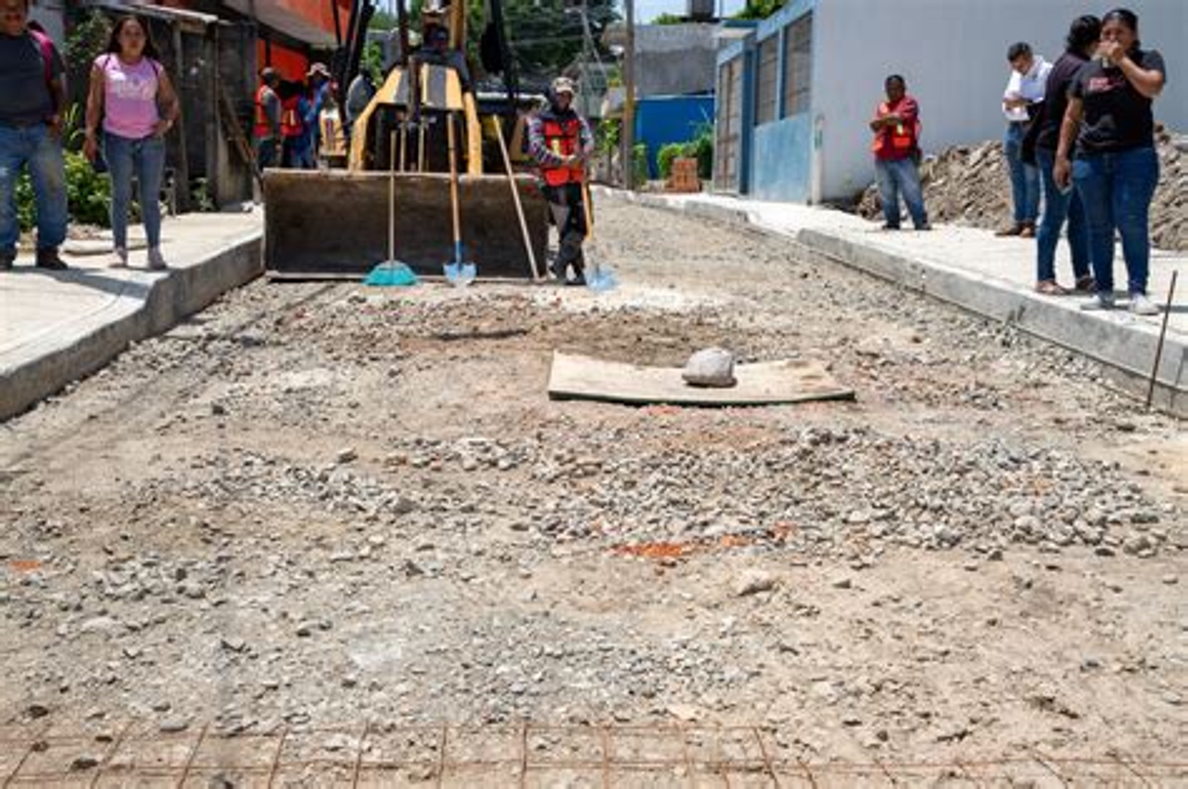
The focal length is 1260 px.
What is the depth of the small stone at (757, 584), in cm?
331.1
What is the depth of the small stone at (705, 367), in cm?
558.6
